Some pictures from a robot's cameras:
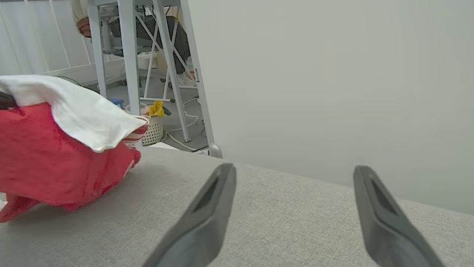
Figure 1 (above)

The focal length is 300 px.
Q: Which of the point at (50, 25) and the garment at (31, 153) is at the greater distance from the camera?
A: The point at (50, 25).
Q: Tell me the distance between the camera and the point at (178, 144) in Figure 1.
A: 1575 millimeters.
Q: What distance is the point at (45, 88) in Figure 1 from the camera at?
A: 308 millimeters.
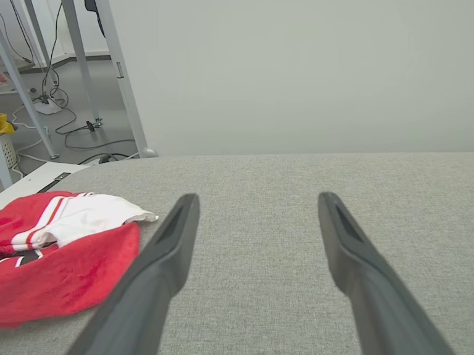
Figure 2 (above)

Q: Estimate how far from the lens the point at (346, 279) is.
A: 79 millimeters.
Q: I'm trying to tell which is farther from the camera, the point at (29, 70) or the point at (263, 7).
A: The point at (29, 70).
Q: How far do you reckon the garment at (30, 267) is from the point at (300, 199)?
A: 267 millimeters.
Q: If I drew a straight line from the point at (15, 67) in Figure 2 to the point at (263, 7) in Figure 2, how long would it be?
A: 1063 millimeters.
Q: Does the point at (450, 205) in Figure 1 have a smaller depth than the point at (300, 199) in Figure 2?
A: No.
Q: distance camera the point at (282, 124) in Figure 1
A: 670 millimeters.
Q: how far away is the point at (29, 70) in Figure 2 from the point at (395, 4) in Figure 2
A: 2576 millimeters.
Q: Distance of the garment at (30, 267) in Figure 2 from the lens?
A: 229 millimeters.
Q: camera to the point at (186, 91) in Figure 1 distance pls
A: 2800 millimeters.
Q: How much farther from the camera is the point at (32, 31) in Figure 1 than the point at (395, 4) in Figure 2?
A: 2181 millimeters.
